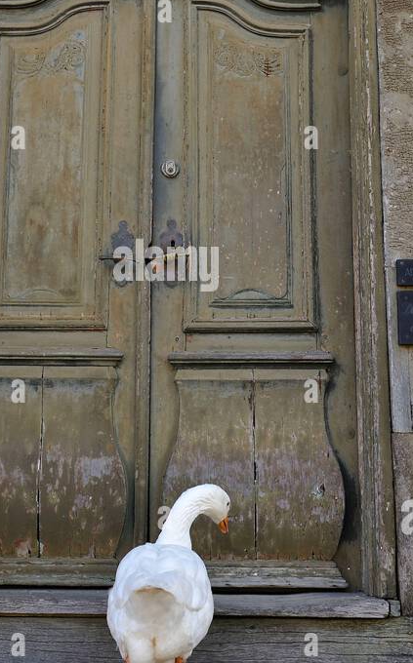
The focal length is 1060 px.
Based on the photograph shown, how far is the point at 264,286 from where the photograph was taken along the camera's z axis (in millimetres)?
4169

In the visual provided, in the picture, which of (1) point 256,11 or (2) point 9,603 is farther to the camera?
(1) point 256,11

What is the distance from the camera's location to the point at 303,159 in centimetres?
423

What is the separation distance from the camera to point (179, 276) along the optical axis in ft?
13.6

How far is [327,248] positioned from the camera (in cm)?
419

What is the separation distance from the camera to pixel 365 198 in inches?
157

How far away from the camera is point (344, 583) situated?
3.93 meters

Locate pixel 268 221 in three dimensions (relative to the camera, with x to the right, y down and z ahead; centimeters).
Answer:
(25, -44, 421)

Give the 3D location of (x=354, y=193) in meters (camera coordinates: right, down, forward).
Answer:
(0.57, -0.53, 4.07)

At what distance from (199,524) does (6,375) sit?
3.05 feet

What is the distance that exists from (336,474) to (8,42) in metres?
2.17

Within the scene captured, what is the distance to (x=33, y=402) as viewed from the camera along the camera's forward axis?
4.06 m

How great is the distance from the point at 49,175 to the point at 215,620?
5.99ft

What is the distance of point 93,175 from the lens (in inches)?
166

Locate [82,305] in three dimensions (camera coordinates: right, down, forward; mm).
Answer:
(-486, -102, 4136)

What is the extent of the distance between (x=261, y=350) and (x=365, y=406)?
47 centimetres

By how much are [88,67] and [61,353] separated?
118 cm

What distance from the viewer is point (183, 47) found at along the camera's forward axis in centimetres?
430

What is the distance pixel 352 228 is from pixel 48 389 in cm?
133

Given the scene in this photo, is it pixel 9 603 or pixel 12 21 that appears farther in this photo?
pixel 12 21
